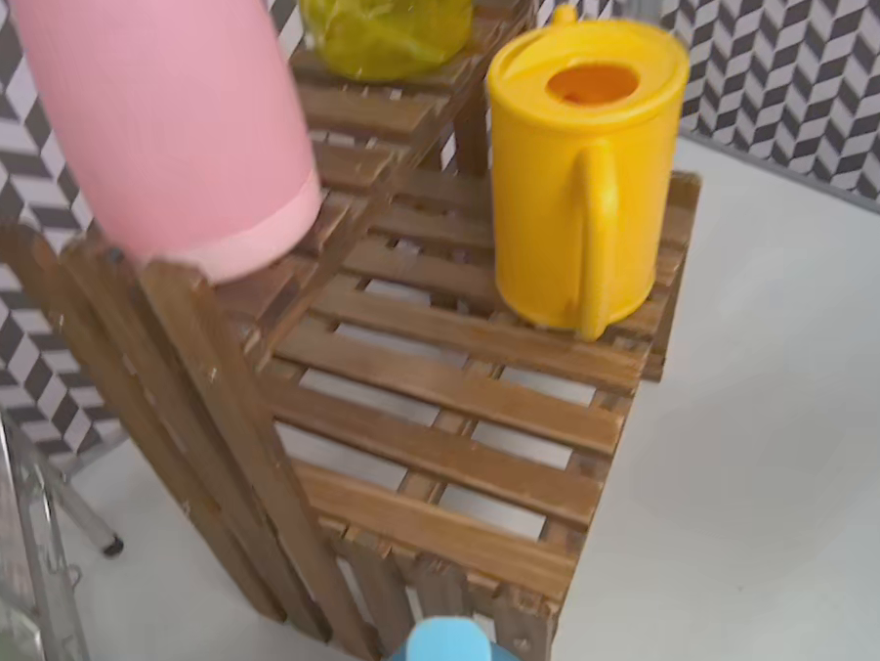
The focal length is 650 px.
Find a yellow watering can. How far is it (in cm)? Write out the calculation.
Pixel: (583, 81)
Edge pixels: (493, 159), (667, 187)
Apparent span = sqrt((667 - 493)**2 + (187 - 159)**2) = 176 px
Physical span ~ 8.1 cm
Depth = focal length * physical span / apparent span = 650 * 8.1 / 176 = 29.9 cm
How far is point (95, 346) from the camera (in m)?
0.26
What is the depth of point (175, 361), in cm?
24.0
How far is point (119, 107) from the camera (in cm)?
19.3
